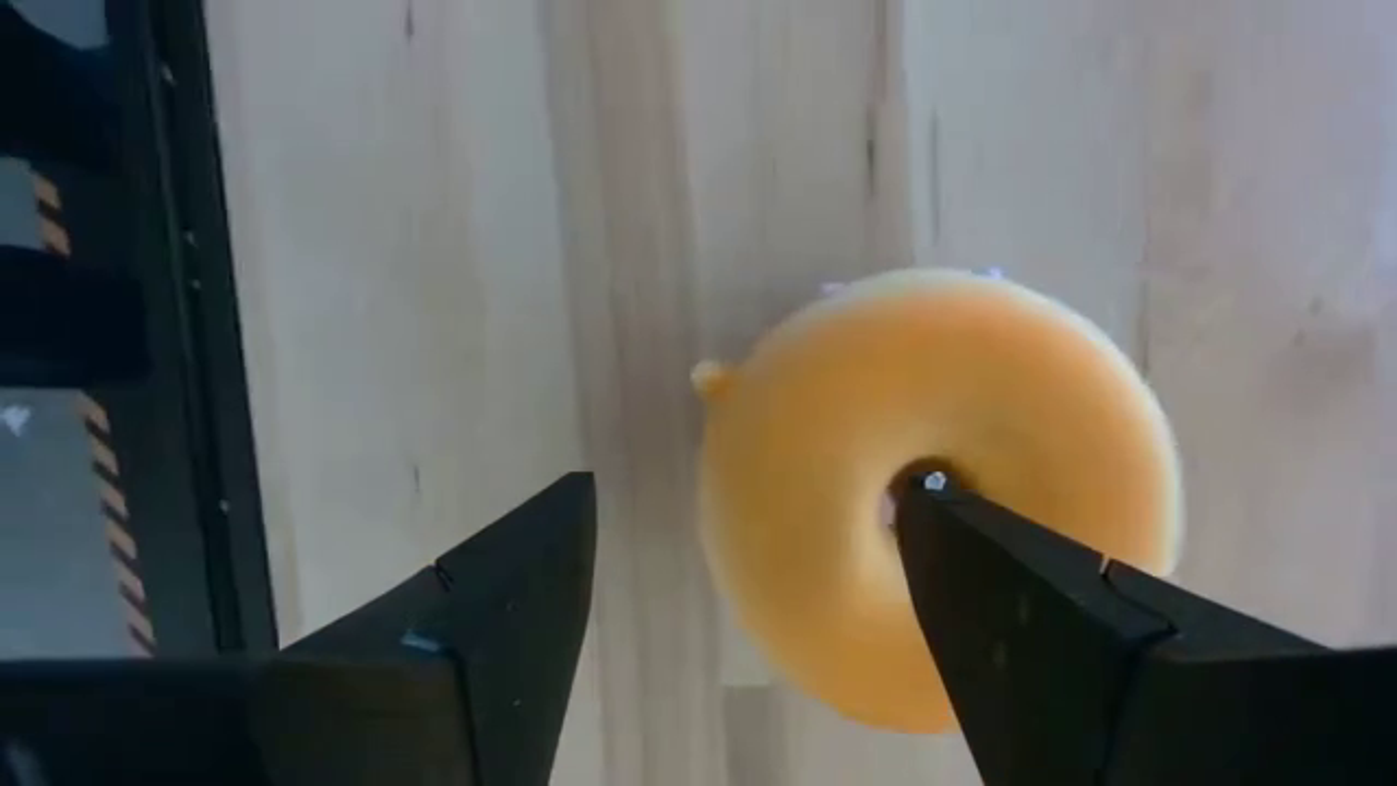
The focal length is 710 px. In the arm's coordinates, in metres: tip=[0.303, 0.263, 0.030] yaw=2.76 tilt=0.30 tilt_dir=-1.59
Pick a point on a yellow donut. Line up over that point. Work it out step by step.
Yellow donut: at (939, 367)
Spot straight below the gripper: (762, 497)
Error right in the image ≈ 0.028 m
Error up in the image ≈ 0.022 m
Image right, in the arm's axes = (cos(yaw), sin(yaw)) = (cos(2.76), sin(2.76)) = (-0.928, 0.372)
Image up, in the arm's axes = (-sin(yaw), cos(yaw)) = (-0.372, -0.928)
Move = error right · image right + error up · image up = 0.028 · (-0.928, 0.372) + 0.022 · (-0.372, -0.928) = (-0.034, -0.010) m
Target = tip + move = (0.303, 0.263) + (-0.034, -0.010) = (0.269, 0.253) m
Distance to move = √((-0.034)² + (-0.010)²) = 0.035 m
Lined up to begin with (within 0.02 m)? 0.035 ≥ 0.02, so no
